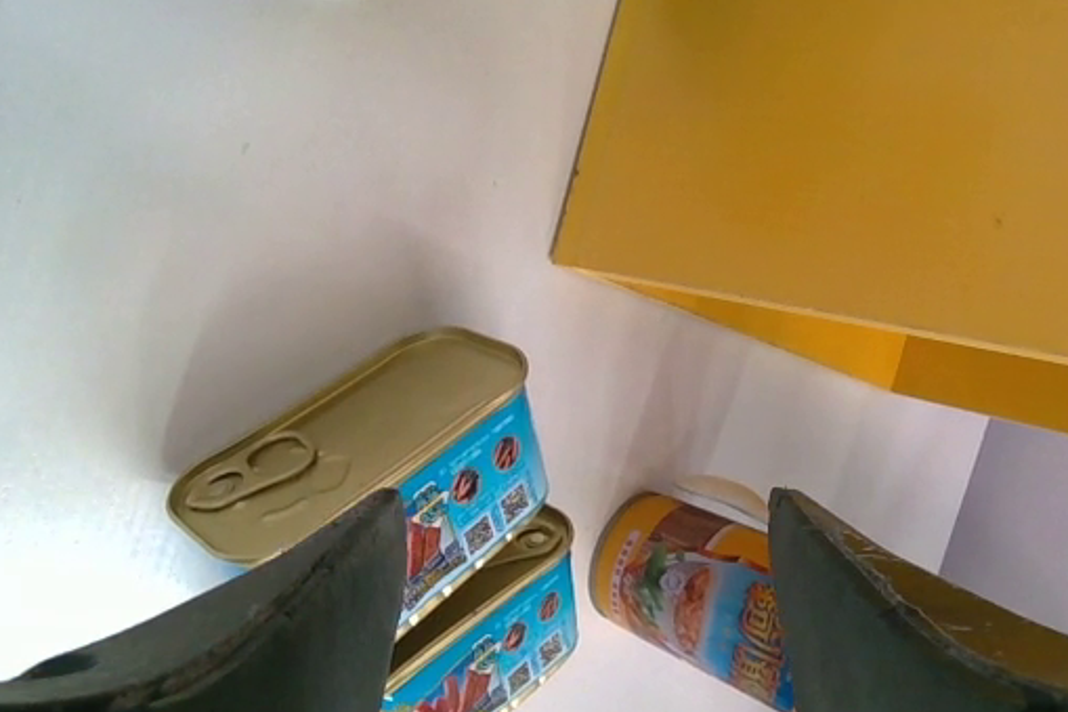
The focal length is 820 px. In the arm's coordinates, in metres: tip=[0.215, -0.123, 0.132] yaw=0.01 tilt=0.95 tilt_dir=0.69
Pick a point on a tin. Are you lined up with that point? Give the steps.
Tin: at (504, 629)
Where the gripper would land if it went straight down: (259, 377)
Gap right in the image ≈ 0.042 m
Gap up in the image ≈ -0.082 m
Image right, in the arm's axes = (cos(yaw), sin(yaw)) = (cos(0.01), sin(0.01)) = (1.000, 0.010)
Image up, in the arm's axes = (-sin(yaw), cos(yaw)) = (-0.010, 1.000)
Move = gap right · image right + gap up · image up = 0.042 · (1.000, 0.010) + (-0.082) · (-0.010, 1.000) = (0.043, -0.082) m
New position = tip + move = (0.215, -0.123) + (0.043, -0.082) = (0.258, -0.205) m
Length of the move = √(0.043² + (-0.082)²) = 0.093 m
Lined up (within 0.02 m)? 0.093 ≥ 0.02, so no
